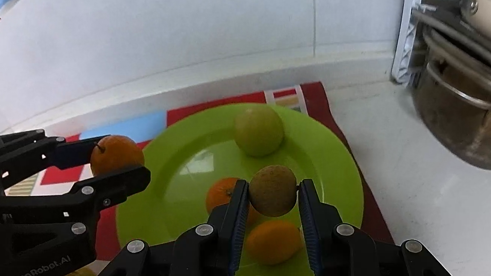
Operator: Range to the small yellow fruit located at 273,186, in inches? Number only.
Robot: 4.3
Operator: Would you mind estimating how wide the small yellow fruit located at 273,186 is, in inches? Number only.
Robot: 0.9
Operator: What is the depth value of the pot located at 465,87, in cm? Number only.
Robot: 16.5
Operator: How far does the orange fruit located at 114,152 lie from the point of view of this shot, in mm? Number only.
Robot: 119
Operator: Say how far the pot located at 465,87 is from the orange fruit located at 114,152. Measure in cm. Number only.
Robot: 29.2
